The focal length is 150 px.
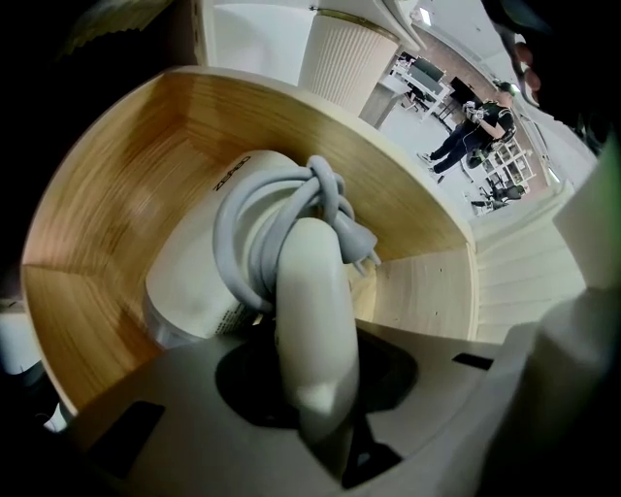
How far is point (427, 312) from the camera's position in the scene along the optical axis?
8.3 cm

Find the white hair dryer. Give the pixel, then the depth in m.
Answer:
[194,281], 0.062 m

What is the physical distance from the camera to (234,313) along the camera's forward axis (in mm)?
70

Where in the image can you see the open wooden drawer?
[116, 194]

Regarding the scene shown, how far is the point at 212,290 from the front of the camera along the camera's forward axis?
6.8 cm

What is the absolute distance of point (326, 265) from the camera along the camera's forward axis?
0.217ft

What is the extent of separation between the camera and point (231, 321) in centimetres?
7.0

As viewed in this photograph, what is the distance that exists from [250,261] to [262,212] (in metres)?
0.03

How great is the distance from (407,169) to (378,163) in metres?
0.01

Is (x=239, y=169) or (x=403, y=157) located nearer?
(x=403, y=157)

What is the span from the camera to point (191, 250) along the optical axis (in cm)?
6.8

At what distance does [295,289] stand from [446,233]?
0.309 feet

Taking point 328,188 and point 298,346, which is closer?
point 298,346

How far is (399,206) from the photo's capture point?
79 millimetres

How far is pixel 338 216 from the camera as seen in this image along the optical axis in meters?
0.09

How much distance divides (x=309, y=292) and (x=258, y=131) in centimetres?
10.4

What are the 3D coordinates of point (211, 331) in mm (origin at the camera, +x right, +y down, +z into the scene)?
(-58, 50, 69)

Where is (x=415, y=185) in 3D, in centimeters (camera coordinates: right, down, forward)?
(5.3, -3.1, 6.1)
